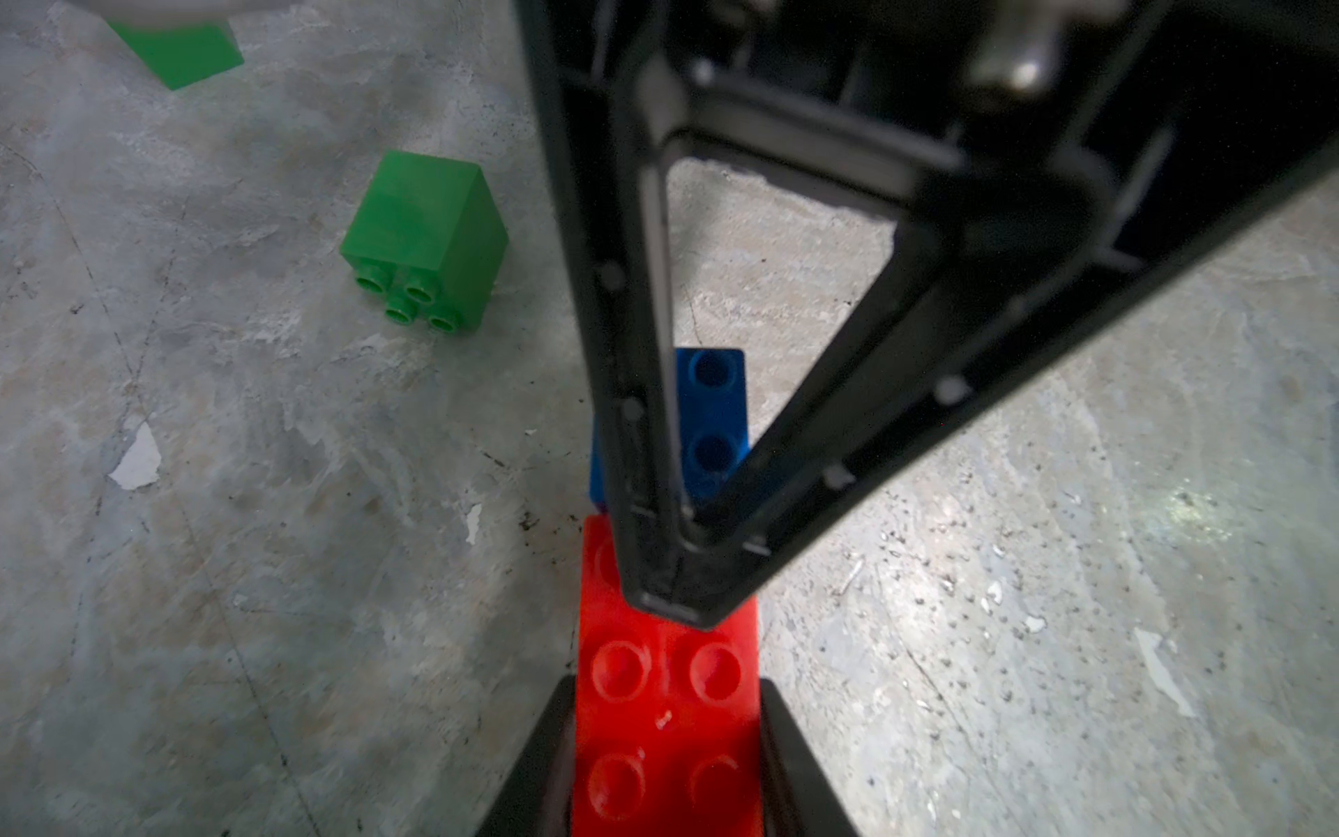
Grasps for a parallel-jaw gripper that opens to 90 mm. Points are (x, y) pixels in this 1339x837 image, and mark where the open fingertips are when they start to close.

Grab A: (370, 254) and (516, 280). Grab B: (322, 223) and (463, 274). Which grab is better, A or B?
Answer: A

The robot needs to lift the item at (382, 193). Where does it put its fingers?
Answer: [[331, 272], [561, 234]]

